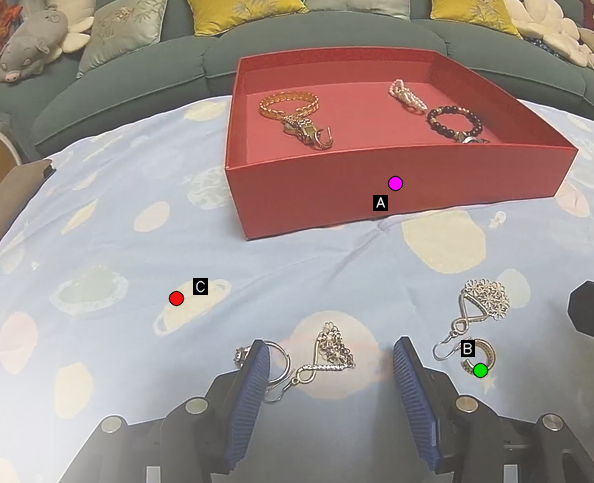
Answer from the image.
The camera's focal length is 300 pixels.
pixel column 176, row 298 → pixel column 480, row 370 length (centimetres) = 15.5
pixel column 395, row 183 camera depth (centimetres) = 15.5
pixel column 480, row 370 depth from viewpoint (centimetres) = 10.8
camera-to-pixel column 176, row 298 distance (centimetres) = 15.2
